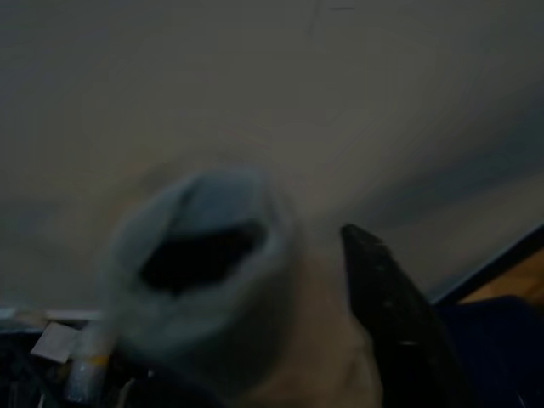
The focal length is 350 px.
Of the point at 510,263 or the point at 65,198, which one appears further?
the point at 510,263

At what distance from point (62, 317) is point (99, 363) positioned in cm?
10.6

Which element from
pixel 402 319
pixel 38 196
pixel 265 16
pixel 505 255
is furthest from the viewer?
pixel 505 255

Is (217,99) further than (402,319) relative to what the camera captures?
Yes

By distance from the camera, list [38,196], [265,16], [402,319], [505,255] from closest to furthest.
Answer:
[402,319]
[265,16]
[38,196]
[505,255]

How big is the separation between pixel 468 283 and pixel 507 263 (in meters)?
0.085

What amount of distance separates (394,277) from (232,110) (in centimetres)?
17.1

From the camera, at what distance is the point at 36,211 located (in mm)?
314

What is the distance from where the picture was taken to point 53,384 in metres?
0.556

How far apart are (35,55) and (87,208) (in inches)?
6.03

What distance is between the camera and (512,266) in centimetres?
42.2

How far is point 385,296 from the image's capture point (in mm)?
73

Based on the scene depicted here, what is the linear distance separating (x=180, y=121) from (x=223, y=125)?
0.028 metres

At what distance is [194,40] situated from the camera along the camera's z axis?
0.183m

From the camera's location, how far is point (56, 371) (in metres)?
0.572

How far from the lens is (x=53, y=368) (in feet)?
1.879

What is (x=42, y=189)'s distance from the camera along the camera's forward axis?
28.6cm

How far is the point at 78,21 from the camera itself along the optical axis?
172 millimetres

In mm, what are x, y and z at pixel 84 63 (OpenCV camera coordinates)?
(-106, -77, 191)

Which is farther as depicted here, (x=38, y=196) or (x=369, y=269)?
(x=38, y=196)

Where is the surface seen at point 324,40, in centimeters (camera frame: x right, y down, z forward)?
(2.5, -8.5, 18.2)

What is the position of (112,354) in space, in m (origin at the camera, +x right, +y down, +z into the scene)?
(-0.281, 0.261, 0.594)

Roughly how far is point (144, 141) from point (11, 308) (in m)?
0.511
